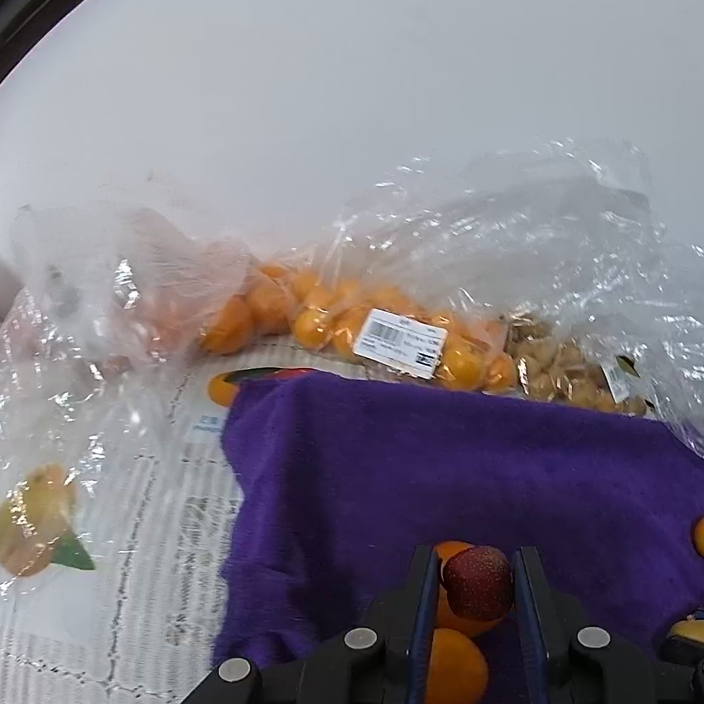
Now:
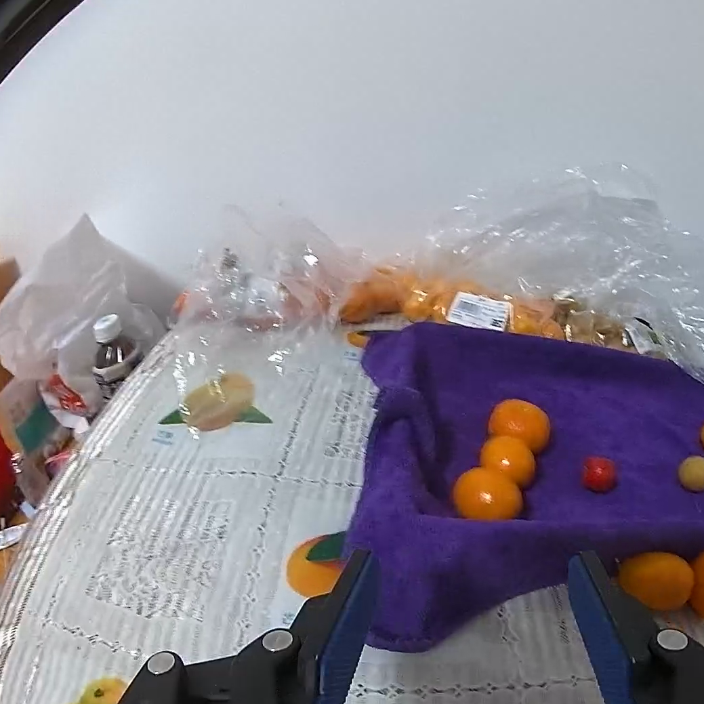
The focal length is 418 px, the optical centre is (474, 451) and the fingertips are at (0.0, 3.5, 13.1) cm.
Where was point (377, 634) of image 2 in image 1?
out of view
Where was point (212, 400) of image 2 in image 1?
[20, 529]
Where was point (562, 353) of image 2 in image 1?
[519, 420]
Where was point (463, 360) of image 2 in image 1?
[375, 439]
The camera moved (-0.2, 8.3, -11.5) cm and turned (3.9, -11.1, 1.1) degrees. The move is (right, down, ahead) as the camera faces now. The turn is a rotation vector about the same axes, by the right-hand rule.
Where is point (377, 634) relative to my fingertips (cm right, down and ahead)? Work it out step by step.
In image 1: out of view, so can't triangulate
Estimated depth ≈ 16.1 cm
Right of the camera ≈ -4.1 cm
Down from the camera ≈ 7.7 cm
From the fingertips = (right, down, depth) − fingertips = (-4.1, 7.7, 16.1) − (0.0, 3.5, 13.1) = (-4.1, 4.2, 3.0) cm
Is that point where the fingertips would close? no
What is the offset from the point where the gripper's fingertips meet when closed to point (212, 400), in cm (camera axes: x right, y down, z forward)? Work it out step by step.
In image 1: (20, 529)
Lens distortion: too large to triangulate
Estimated depth ≈ 24.8 cm
Right of the camera ≈ -18.3 cm
Down from the camera ≈ -3.6 cm
From the fingertips = (right, down, depth) − fingertips = (-18.3, -3.6, 24.8) − (0.0, 3.5, 13.1) = (-18.3, -7.1, 11.7) cm
Is that point where the fingertips would close? no
